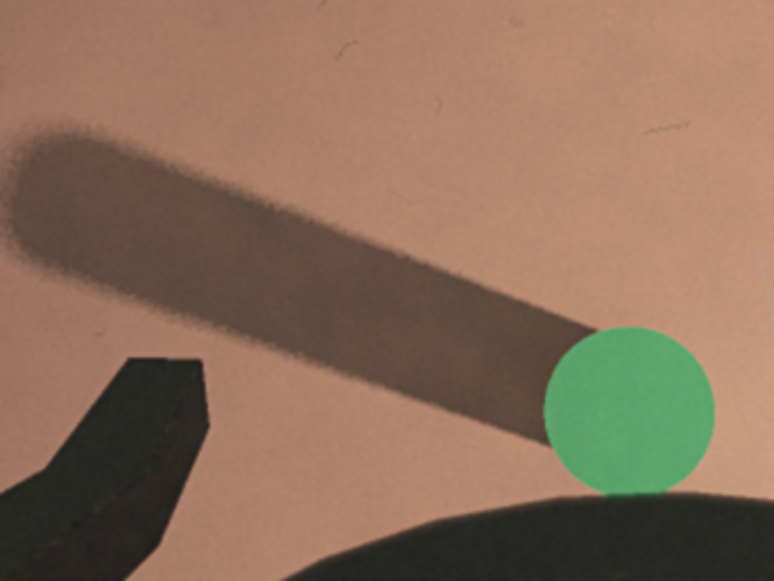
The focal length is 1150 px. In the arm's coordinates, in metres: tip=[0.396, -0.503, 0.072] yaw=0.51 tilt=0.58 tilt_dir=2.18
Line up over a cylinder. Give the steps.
Cylinder: at (630, 412)
Where the gripper would land: (589, 400)
Offset right in the image: about 0.007 m
Offset up in the image: about -0.002 m
Image right, in the arm's axes = (cos(yaw), sin(yaw)) = (cos(0.51), sin(0.51)) = (0.873, 0.488)
Image up, in the arm's axes = (-sin(yaw), cos(yaw)) = (-0.488, 0.873)
Move = offset right * image right + offset up * image up = 0.007 * (0.873, 0.488) + (-0.002) * (-0.488, 0.873) = (0.007, 0.002) m
New position = tip + move = (0.396, -0.503) + (0.007, 0.002) = (0.403, -0.501) m
Length of the move = sqrt(0.007^2 + 0.002^2) = 0.007 m
Lined up to begin with (within 0.02 m)? 0.007 < 0.02, so yes
